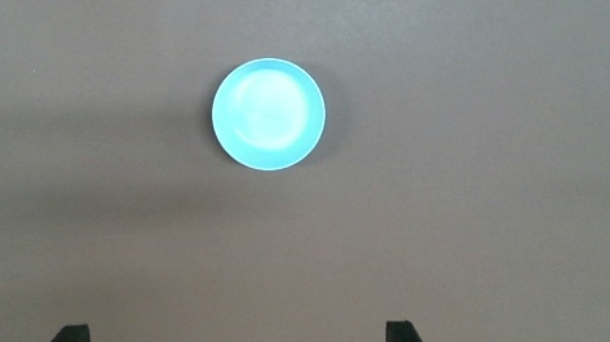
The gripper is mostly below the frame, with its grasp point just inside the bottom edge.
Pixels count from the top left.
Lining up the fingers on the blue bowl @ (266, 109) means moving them zero inches right and two inches up.
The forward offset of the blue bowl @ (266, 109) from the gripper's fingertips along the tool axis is sixteen inches.
